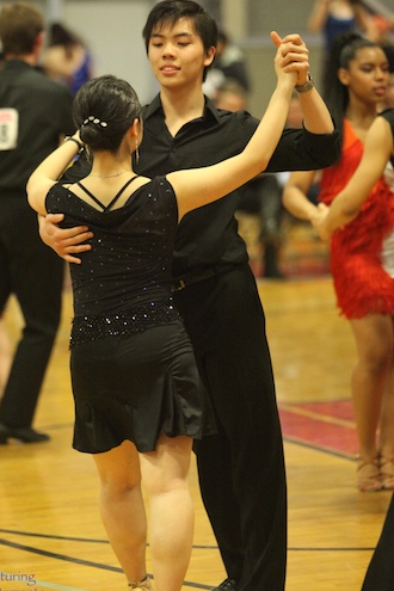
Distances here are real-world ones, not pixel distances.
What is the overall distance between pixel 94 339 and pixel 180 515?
511mm

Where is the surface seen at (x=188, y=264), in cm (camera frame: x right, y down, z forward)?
(-3, -9, 609)

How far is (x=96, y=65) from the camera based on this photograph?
87.3 ft

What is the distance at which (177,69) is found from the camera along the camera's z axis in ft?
20.1

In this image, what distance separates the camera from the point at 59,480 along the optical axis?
9.32 meters

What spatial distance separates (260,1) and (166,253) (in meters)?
21.0

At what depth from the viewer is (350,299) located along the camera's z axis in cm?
861

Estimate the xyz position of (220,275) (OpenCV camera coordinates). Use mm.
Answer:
(67, -59, 6204)

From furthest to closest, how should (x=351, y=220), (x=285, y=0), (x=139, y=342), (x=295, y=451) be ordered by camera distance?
(x=285, y=0) > (x=295, y=451) > (x=351, y=220) > (x=139, y=342)

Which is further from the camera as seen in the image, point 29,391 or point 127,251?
point 29,391

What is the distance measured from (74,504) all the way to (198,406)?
3120mm

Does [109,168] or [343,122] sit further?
[343,122]

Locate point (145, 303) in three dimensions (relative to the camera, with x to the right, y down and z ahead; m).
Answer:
(-0.14, 0.02, 5.63)

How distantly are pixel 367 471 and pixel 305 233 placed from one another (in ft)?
49.8

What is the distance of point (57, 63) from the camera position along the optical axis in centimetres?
1816

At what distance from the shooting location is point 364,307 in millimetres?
8555

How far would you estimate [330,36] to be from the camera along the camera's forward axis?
2193 centimetres

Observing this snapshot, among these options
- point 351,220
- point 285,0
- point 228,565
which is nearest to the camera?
point 228,565

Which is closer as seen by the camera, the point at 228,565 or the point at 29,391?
the point at 228,565

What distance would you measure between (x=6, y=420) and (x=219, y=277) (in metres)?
4.46

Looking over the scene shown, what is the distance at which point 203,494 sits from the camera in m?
6.51

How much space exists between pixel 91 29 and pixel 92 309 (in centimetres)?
2122

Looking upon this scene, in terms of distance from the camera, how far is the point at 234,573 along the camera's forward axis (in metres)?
6.58
